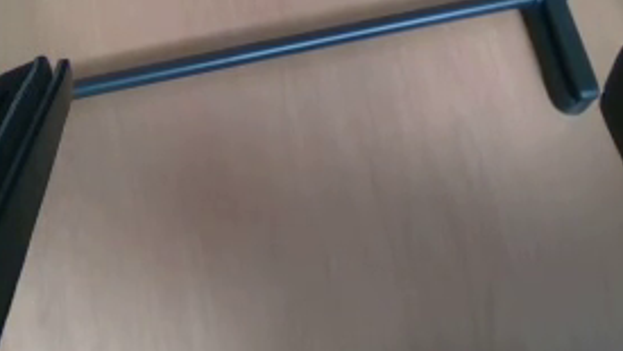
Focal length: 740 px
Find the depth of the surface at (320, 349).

69.1cm, roughly.

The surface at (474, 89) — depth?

I'd say 75.6cm.

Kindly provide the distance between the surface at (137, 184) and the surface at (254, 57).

17.0cm

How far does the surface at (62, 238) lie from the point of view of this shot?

It's roughly 70.1cm from the lens.

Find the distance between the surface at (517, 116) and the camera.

It's about 75.2cm away.

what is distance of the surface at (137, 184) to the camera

Looks like 71.5cm.

